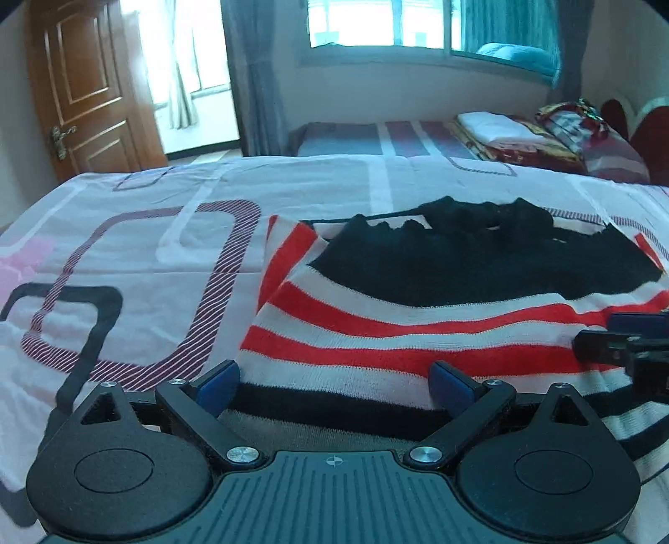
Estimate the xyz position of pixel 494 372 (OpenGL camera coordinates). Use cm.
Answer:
(8.0, -4.2, -14.0)

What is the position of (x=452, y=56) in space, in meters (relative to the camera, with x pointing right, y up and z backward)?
(0.675, 1.382, -1.366)

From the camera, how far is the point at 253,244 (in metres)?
0.287

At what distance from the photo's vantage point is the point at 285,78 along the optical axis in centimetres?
147.4

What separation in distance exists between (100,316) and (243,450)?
0.250 meters

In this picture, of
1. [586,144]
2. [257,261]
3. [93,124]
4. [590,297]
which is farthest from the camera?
[93,124]

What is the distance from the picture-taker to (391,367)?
14.2 cm

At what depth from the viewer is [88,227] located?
1.101 ft

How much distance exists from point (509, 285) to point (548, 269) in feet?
0.183

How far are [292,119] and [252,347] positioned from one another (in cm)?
181.8

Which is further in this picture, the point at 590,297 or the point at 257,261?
the point at 257,261

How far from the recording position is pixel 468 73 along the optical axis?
141.4 centimetres

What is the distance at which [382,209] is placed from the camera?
0.322 m

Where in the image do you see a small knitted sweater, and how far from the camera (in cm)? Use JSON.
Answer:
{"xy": [401, 330], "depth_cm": 17.6}

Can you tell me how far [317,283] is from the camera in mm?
200

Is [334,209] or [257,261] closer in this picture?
[257,261]

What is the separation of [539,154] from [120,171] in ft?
7.435

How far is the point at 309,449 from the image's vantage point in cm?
12.1

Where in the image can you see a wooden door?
(84,84)
